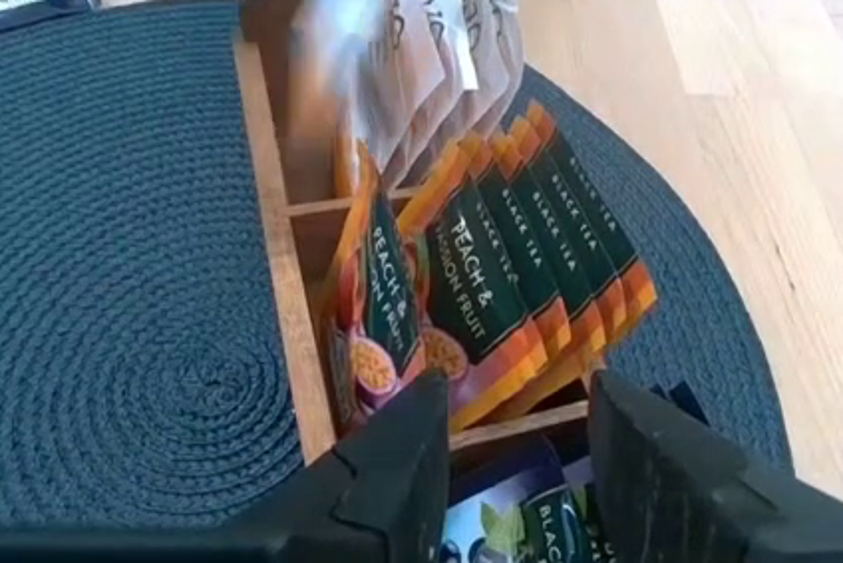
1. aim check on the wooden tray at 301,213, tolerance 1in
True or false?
False.
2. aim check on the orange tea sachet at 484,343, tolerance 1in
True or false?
True.
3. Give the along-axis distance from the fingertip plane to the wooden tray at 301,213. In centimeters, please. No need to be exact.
9cm.
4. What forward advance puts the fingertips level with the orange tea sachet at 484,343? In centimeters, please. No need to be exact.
5cm.
